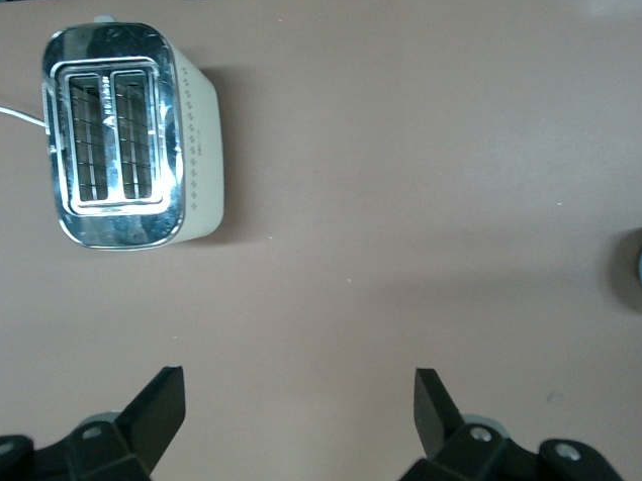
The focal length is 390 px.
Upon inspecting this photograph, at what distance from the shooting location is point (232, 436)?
654mm

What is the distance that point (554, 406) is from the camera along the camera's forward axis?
2.049ft

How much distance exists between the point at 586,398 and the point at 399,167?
48.0cm

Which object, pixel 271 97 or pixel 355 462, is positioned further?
pixel 355 462

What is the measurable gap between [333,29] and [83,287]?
57.3 centimetres

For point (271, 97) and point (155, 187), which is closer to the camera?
point (155, 187)

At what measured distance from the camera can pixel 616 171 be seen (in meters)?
0.59

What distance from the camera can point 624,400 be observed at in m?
0.62

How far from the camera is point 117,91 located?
453 mm

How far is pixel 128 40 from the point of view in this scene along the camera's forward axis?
0.43m

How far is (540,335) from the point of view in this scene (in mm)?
616

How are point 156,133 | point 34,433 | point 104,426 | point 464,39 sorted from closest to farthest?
point 104,426, point 156,133, point 464,39, point 34,433

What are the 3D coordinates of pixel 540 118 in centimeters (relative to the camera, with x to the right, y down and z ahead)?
(33.3, -18.5, 58.9)

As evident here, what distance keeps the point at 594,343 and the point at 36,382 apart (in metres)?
0.92

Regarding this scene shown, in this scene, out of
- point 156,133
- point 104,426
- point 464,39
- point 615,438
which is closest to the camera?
point 104,426

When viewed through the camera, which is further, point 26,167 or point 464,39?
point 26,167

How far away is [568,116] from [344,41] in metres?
0.36

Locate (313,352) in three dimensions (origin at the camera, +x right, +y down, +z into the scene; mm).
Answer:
(-11, 182, 635)

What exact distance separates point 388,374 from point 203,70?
563 millimetres

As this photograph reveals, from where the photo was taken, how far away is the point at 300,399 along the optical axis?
643mm

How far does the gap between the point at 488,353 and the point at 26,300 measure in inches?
30.12

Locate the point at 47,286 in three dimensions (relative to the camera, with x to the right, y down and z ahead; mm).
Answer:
(-455, 76, 647)

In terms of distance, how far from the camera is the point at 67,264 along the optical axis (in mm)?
642
